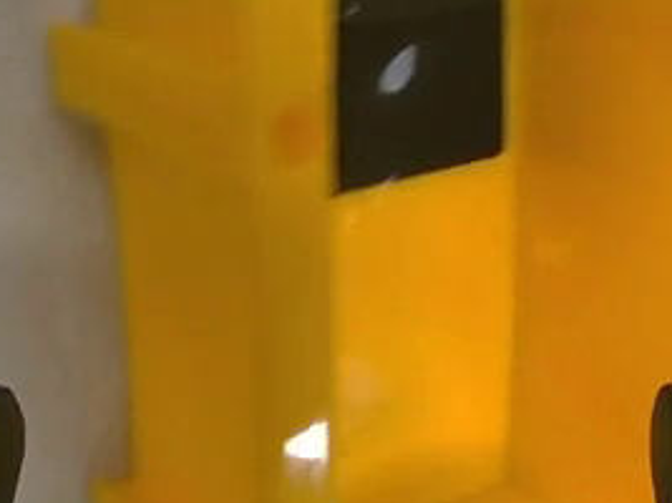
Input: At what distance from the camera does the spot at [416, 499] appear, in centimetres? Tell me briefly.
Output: The spot at [416, 499] lies at roughly 26.4 centimetres from the camera.
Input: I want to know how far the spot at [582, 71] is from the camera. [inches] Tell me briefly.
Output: The spot at [582, 71] is at a depth of 9.0 inches.
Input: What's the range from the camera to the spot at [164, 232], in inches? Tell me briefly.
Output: The spot at [164, 232] is at a depth of 7.4 inches.
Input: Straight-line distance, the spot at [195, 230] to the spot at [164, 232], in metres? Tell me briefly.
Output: The straight-line distance between the spot at [195, 230] and the spot at [164, 232] is 0.016 metres.
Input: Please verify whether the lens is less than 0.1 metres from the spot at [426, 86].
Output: no
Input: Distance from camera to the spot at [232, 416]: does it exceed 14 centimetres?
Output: yes
